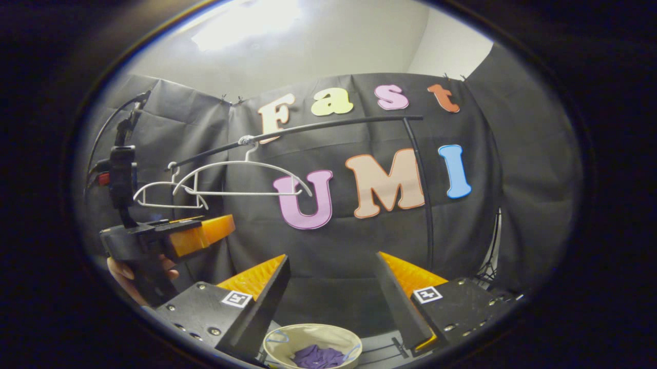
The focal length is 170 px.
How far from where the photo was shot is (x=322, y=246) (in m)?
0.708

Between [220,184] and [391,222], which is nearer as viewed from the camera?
[391,222]

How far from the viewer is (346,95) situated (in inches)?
31.50

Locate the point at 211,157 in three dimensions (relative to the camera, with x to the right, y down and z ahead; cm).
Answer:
(-65.3, -19.8, 72.4)

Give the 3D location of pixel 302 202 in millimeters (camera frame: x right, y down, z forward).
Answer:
(-125, 72, 751)

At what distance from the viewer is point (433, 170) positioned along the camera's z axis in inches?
25.41

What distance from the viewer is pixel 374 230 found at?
0.678 metres

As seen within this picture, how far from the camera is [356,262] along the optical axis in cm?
67.1

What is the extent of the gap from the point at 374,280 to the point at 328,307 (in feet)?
0.992

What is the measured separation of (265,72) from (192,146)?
106.1 centimetres

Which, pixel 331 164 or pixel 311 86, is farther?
pixel 311 86

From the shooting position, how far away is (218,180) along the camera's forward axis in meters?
0.769

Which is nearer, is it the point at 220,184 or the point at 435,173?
the point at 435,173

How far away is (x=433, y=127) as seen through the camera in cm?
67.0

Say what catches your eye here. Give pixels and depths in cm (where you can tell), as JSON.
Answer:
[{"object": "black rail", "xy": [328, 124], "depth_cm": 40.6}, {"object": "purple clothes", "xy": [318, 355]}, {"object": "laundry hamper", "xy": [279, 342]}]

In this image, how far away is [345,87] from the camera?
81.6 cm

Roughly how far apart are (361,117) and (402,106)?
0.830 feet

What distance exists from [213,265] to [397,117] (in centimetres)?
103.6
